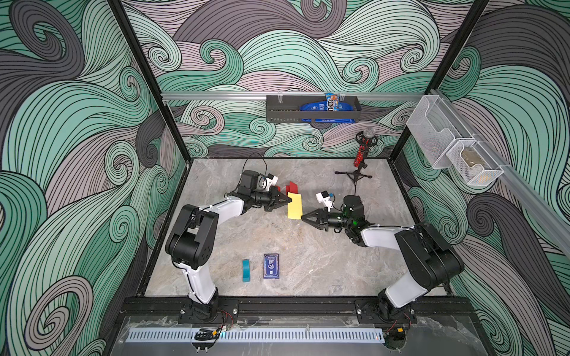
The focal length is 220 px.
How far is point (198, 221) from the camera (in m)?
0.55
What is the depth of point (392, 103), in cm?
102.1
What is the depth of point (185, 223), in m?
0.51
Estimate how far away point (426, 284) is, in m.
0.47
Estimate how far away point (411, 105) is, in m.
1.02
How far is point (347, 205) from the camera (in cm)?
72.2
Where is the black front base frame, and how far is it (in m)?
(158, 308), 0.767 m
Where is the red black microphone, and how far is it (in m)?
(367, 138), 0.969 m
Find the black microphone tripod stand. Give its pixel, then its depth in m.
(355, 176), 1.077 m
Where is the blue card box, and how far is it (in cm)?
(271, 262), 84.6 cm
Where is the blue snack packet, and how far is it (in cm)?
(332, 102), 91.7 cm
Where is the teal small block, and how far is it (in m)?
(245, 263), 0.840 m
